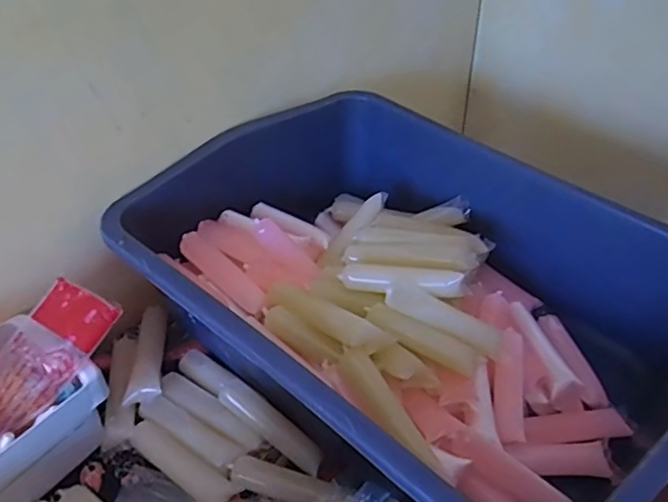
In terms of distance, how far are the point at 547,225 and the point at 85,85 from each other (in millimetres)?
449

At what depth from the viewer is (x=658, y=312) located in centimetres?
56.1

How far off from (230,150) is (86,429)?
300 millimetres

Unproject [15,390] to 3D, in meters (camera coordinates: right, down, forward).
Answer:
(-0.244, 0.106, 0.478)

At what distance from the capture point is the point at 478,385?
0.520 metres

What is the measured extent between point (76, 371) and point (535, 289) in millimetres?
460

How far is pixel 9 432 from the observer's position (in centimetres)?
46.9

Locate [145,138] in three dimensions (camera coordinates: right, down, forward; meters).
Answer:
(-0.174, -0.104, 0.576)

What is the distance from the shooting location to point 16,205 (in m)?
0.497

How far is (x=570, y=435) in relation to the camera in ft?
1.729

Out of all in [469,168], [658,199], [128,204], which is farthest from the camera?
[658,199]

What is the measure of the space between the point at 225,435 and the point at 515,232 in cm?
36.3

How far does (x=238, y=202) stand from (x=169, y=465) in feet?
0.907

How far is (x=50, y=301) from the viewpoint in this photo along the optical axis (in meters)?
0.510

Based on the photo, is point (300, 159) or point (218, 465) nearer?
point (218, 465)

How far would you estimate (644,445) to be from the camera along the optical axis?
0.521 metres

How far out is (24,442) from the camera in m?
0.470

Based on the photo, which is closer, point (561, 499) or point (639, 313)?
point (561, 499)

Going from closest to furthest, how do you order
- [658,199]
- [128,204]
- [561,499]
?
[561,499] < [128,204] < [658,199]

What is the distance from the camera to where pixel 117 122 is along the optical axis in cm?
54.9

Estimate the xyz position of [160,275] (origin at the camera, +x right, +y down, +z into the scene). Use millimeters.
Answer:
(-140, 20, 501)

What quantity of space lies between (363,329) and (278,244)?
0.142m

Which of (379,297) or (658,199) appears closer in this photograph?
(379,297)
